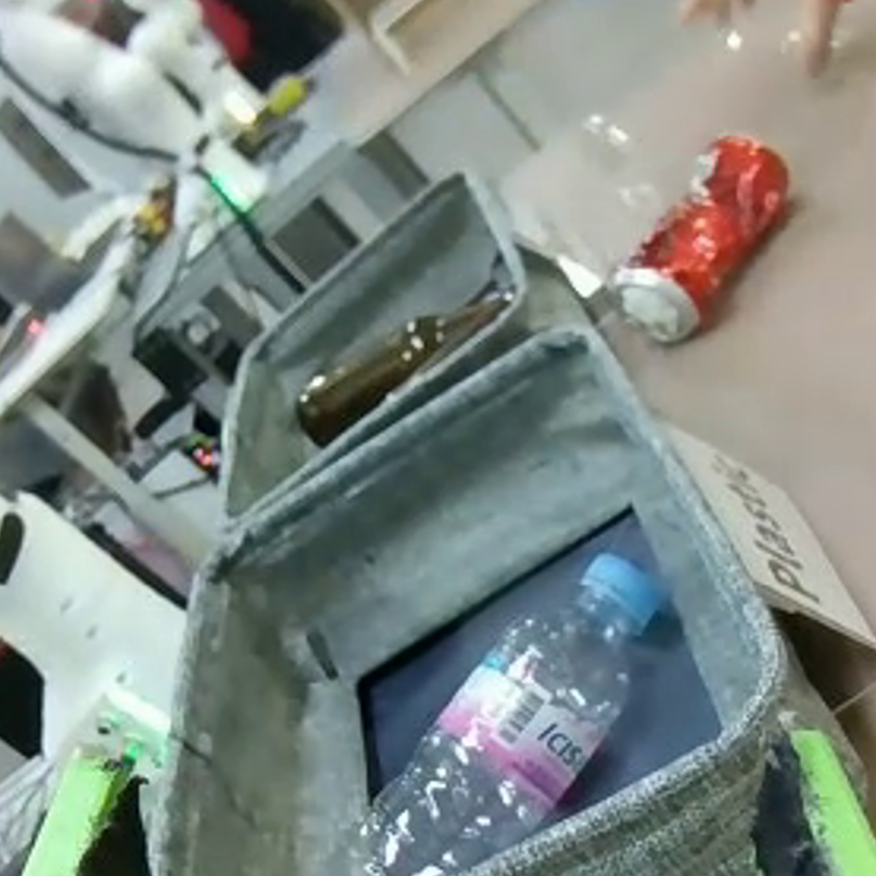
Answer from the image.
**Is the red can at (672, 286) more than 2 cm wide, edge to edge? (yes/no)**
Yes

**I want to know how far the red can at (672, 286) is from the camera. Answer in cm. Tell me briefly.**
The estimated depth of the red can at (672, 286) from the camera is 57.3 cm.

